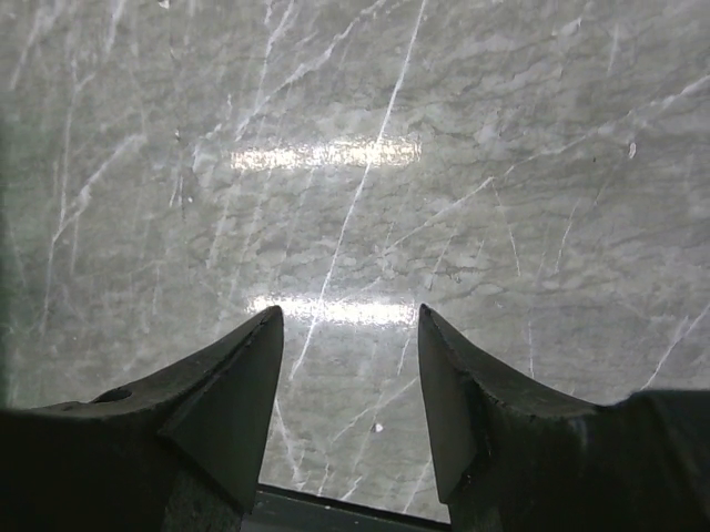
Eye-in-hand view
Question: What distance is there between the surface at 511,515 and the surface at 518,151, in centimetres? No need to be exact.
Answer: 26 centimetres

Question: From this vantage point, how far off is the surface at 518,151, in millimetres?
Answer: 284 millimetres

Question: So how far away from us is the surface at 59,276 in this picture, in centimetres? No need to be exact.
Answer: 44 centimetres

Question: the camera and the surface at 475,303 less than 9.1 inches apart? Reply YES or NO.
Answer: NO

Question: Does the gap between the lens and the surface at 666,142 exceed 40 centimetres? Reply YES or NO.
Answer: NO

